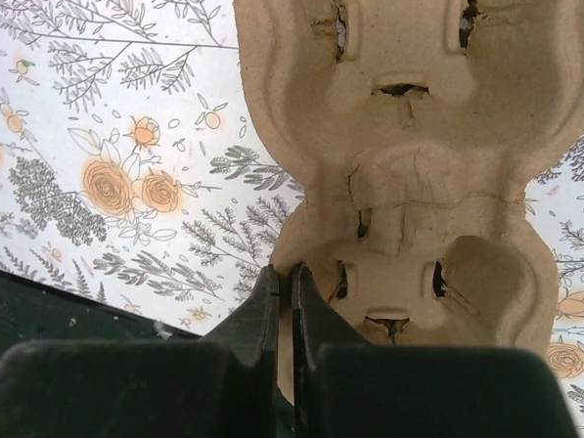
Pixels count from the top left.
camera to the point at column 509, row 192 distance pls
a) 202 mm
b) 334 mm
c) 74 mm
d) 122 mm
d
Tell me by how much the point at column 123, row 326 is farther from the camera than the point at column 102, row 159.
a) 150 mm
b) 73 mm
b
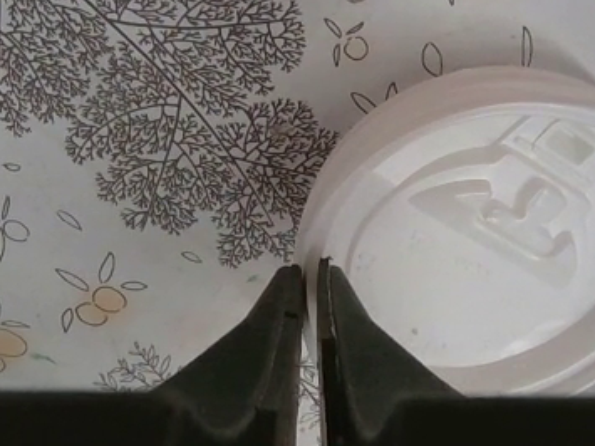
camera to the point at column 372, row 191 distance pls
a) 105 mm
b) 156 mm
b
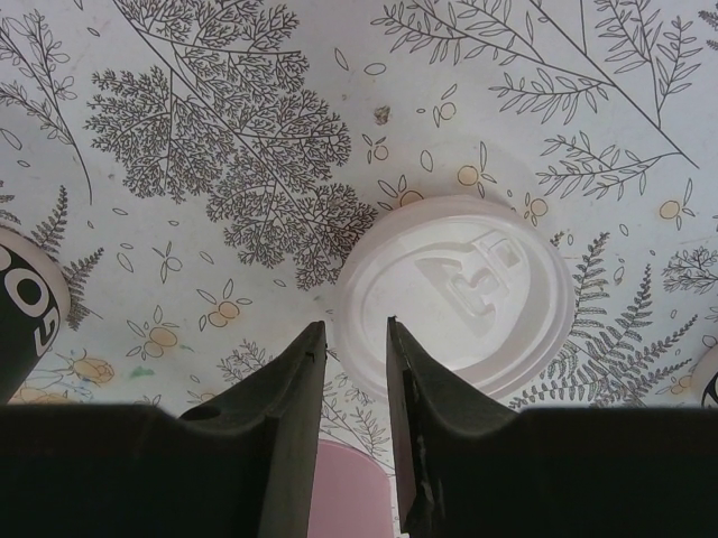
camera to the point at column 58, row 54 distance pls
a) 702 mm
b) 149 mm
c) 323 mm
b
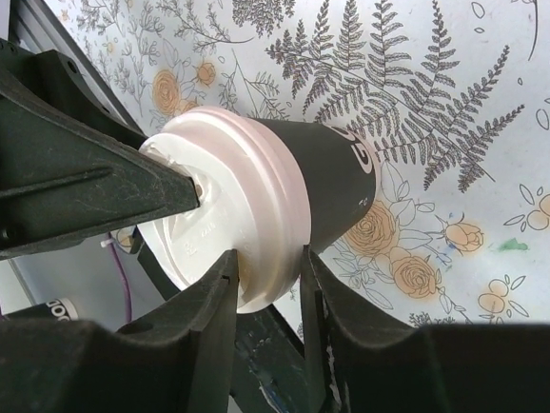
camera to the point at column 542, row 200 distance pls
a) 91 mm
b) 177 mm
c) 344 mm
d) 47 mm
b
